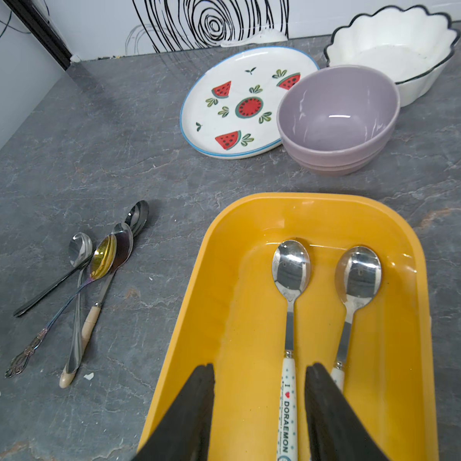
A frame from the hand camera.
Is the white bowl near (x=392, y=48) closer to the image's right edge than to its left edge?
yes

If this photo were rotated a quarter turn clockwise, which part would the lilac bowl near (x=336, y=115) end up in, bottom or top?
bottom

